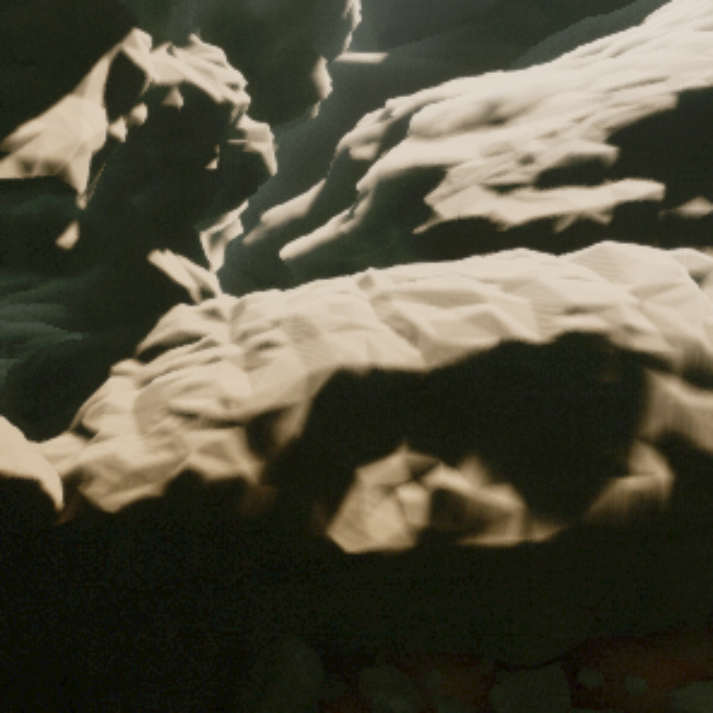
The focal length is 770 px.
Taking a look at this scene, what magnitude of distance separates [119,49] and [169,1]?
9.80ft

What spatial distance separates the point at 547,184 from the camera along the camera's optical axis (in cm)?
1927

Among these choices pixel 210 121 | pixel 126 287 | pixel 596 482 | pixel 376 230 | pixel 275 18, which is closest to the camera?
pixel 596 482

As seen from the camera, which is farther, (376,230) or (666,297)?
(376,230)

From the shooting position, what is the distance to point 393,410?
1293cm

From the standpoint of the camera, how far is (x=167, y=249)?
1698 cm

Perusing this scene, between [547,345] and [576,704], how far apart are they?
17.8ft

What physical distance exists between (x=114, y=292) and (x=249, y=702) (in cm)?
940

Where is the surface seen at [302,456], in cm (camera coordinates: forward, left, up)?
(1197, 91, -153)

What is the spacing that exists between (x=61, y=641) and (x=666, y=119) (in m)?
18.3

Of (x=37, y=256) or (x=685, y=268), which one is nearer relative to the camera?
(x=37, y=256)

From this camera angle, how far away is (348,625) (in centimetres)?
1255

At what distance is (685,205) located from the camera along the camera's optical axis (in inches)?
734

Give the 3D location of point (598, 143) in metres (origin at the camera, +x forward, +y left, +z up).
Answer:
(20.16, -5.63, 5.20)

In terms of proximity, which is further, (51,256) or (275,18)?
(275,18)

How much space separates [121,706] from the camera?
11787 mm

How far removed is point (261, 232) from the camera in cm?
3410

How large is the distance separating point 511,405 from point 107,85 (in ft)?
31.9

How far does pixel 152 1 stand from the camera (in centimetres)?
1687

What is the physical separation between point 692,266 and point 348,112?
31017mm

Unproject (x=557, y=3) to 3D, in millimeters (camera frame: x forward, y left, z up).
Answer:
(47175, -11077, 20395)

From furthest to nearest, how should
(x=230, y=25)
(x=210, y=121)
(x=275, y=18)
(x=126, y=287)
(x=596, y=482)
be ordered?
(x=275, y=18) → (x=230, y=25) → (x=210, y=121) → (x=126, y=287) → (x=596, y=482)

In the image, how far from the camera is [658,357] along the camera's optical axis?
13.5m
